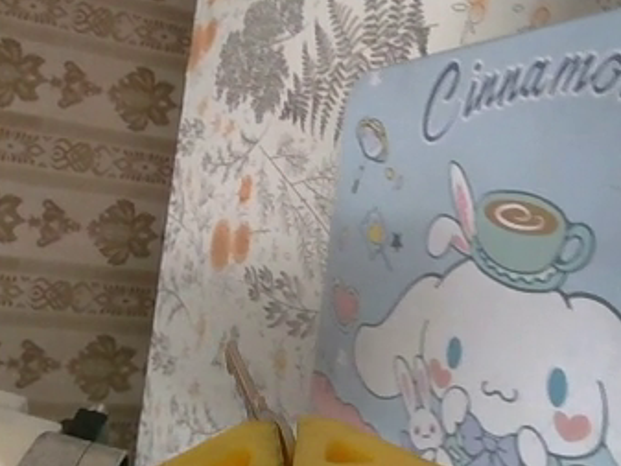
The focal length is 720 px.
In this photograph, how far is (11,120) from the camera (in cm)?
68.8

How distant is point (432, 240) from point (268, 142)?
0.30 metres

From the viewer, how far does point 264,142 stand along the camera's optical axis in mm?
496

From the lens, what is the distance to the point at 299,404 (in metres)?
0.41

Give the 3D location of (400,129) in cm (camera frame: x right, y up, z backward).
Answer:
(2.7, 3.2, -22.0)

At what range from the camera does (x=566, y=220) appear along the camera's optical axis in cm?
16.1

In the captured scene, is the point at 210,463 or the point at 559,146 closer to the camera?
the point at 210,463

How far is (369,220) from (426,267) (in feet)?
0.11

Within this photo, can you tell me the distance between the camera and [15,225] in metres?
0.70

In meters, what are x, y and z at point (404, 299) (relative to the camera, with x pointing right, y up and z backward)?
(0.027, -0.019, -0.211)

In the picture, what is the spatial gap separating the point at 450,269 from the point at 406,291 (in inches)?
0.78

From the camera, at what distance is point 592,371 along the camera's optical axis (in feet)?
0.50

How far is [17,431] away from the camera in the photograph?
181 millimetres

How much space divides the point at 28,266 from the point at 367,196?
0.56 metres

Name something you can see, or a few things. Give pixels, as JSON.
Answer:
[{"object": "thin key", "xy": [244, 382]}]

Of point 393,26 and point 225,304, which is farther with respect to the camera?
point 225,304

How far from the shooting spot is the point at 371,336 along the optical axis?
224mm

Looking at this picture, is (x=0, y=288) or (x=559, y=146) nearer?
(x=559, y=146)
